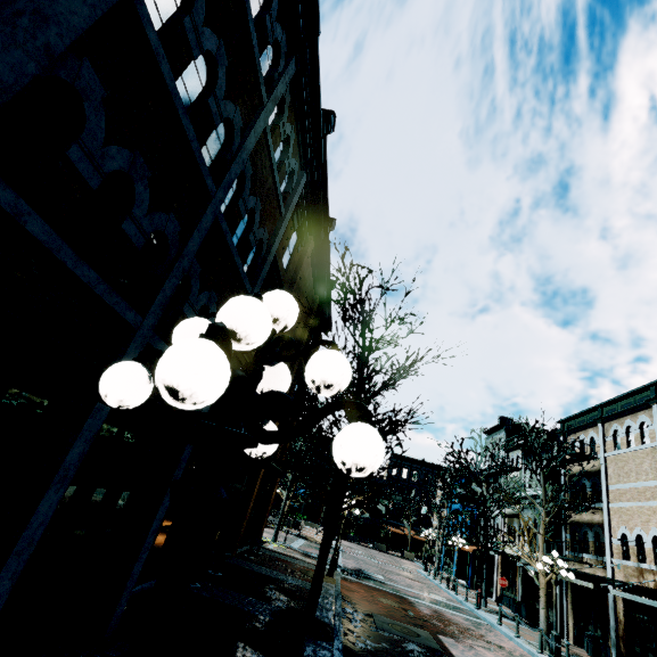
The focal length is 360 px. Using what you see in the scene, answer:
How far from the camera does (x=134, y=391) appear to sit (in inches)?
73.1

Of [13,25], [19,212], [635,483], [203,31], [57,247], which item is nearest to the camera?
[13,25]

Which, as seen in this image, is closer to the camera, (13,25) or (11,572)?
(13,25)

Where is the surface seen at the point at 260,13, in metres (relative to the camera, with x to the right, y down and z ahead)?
(-1.24, -5.67, 6.47)

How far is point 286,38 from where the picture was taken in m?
7.46

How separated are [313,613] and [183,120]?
1105 centimetres

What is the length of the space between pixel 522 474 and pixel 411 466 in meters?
32.2

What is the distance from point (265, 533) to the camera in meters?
28.1

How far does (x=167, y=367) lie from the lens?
3.89ft

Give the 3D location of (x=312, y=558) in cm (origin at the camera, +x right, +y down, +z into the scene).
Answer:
(-97, 1346, 2155)

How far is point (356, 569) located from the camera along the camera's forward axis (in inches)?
920

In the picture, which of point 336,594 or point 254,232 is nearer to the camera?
point 254,232

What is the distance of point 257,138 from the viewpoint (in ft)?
23.0

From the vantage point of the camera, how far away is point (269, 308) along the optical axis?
200 cm

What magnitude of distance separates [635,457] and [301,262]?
18.6 metres

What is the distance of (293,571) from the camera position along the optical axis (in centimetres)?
1601

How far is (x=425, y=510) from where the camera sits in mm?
28842

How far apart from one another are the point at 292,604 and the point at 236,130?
41.2ft

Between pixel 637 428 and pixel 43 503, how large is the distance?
23.2 m

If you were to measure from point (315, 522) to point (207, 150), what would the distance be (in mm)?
55755

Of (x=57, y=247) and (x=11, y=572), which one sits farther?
(x=11, y=572)

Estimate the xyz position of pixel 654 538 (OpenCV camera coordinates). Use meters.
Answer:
(14.02, 9.01, 15.78)

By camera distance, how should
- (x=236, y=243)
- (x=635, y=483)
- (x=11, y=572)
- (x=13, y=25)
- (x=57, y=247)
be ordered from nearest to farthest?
(x=13, y=25), (x=57, y=247), (x=11, y=572), (x=236, y=243), (x=635, y=483)
